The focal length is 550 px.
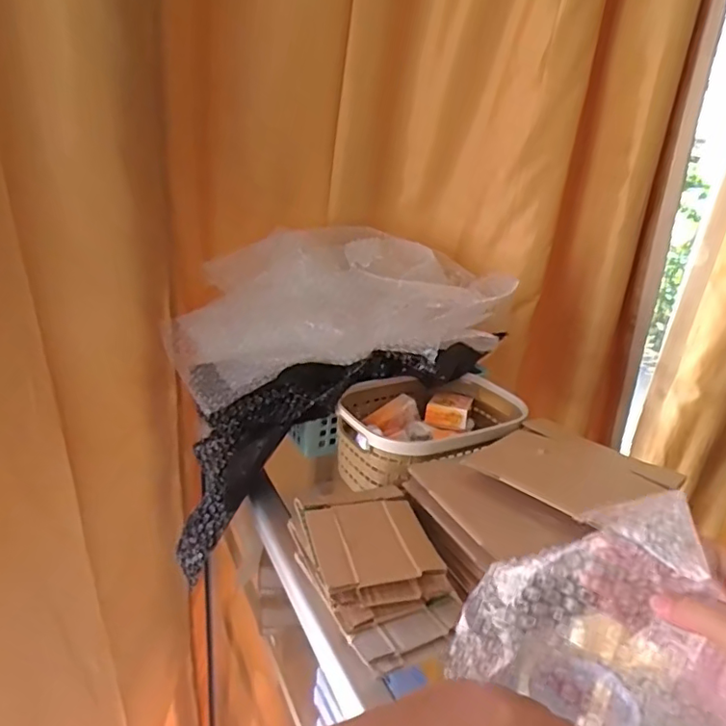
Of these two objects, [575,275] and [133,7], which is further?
[575,275]

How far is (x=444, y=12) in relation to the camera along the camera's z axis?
0.730 metres

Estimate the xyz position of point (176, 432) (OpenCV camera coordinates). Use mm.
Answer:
(-272, 102, 805)

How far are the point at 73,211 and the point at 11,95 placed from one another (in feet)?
0.375

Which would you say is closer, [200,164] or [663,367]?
[200,164]

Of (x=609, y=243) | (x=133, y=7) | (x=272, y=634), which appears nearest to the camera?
(x=133, y=7)

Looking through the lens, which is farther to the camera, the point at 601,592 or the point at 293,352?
the point at 293,352

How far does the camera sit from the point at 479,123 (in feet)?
2.621

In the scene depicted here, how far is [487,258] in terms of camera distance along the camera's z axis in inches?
34.88

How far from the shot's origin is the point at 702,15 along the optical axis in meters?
0.710

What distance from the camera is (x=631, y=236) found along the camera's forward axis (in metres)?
0.821

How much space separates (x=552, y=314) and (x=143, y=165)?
0.679 meters

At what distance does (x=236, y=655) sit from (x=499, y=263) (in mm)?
875

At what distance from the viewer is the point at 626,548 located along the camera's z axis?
12.08 inches

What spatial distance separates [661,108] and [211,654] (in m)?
1.166

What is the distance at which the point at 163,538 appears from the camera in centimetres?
80.4

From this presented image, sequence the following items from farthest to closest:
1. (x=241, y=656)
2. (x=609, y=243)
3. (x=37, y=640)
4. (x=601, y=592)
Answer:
(x=241, y=656) → (x=609, y=243) → (x=37, y=640) → (x=601, y=592)

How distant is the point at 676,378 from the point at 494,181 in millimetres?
619

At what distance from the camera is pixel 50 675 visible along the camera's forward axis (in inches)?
29.54

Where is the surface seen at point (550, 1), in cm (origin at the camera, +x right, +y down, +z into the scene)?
(23.9, -46.2, 70.4)

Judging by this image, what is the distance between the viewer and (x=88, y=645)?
0.757 metres

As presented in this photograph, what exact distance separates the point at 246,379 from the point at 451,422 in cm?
25.5

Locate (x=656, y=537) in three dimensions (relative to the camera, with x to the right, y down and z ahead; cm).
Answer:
(15.8, 9.4, 29.6)
